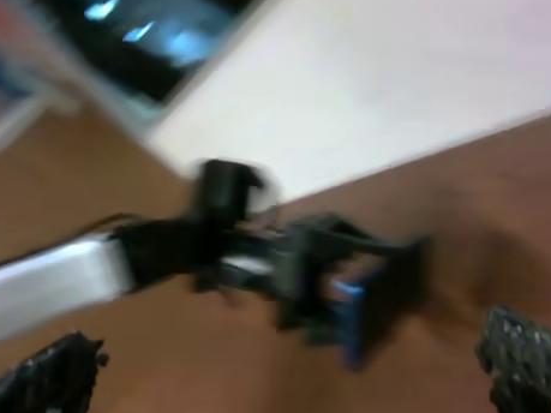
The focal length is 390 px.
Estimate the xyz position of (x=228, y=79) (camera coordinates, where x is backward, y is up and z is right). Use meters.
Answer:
(-0.752, 0.245, -0.091)

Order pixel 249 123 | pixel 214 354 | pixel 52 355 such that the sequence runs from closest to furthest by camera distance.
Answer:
pixel 52 355, pixel 214 354, pixel 249 123

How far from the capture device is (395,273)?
0.312 m

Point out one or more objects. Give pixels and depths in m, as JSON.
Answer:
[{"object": "phone", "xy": [346, 309], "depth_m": 0.268}]

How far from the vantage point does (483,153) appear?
1.836 feet

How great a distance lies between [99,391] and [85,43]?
806 mm

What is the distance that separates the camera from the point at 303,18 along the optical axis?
587 mm

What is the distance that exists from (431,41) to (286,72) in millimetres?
244

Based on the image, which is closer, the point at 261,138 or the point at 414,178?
the point at 414,178

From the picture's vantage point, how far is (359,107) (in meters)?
0.665

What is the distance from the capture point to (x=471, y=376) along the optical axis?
0.371 metres

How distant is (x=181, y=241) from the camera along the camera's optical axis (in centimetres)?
35.6

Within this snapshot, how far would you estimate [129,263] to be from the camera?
1.082ft

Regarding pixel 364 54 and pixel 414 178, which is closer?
pixel 364 54

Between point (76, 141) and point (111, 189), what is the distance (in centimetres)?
14.2

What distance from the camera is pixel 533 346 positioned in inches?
2.97

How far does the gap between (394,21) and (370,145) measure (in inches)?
9.30

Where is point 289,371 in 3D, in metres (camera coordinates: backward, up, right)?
(-0.550, -0.234, 0.020)
